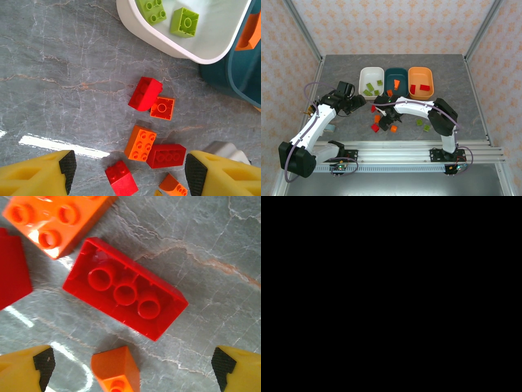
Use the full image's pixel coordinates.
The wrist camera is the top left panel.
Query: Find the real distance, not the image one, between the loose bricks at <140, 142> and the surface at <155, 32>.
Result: 151 mm.
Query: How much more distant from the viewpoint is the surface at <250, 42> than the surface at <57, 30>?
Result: 82 mm.
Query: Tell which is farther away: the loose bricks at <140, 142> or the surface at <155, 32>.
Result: The loose bricks at <140, 142>.
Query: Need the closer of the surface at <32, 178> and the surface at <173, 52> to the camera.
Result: The surface at <32, 178>.
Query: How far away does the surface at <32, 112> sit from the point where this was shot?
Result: 190 mm.
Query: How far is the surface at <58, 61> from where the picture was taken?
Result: 192 mm.
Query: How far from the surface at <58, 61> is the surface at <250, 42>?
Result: 303 mm.
